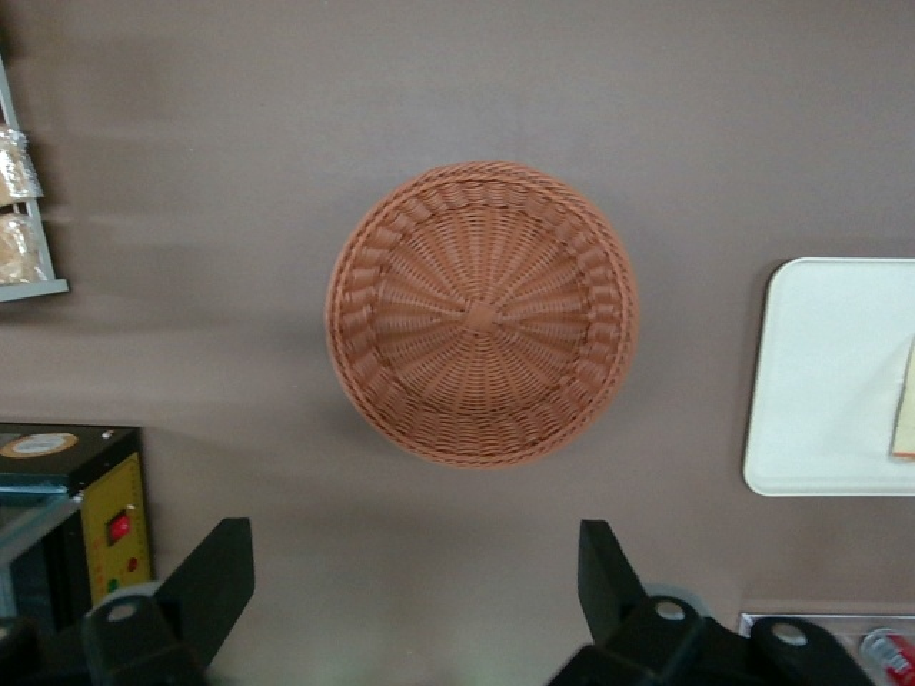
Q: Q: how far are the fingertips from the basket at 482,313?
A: 16.1 inches, roughly.
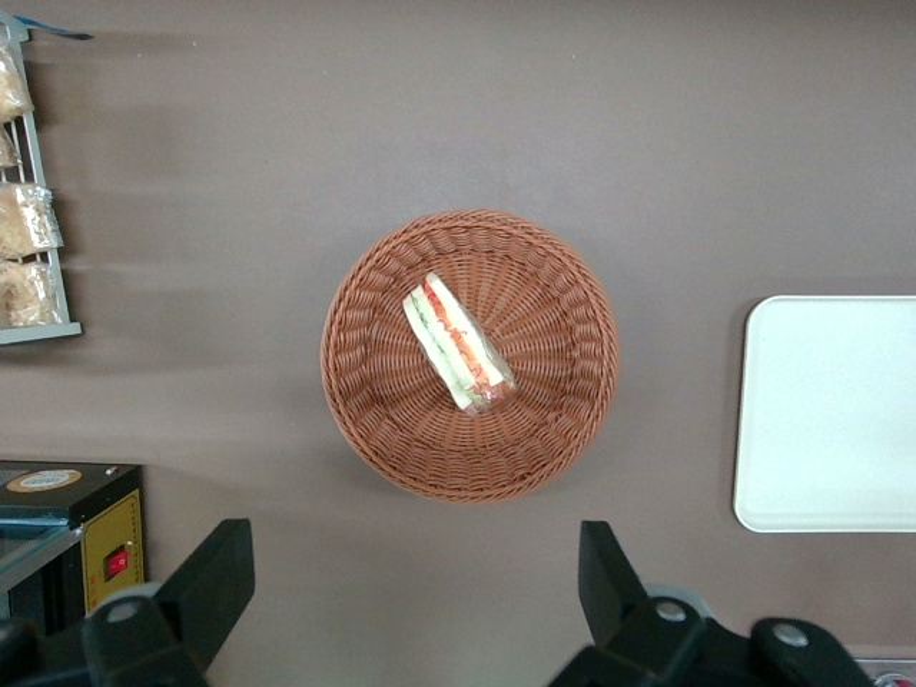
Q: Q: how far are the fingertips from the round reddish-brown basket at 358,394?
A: 16.8 inches, roughly.
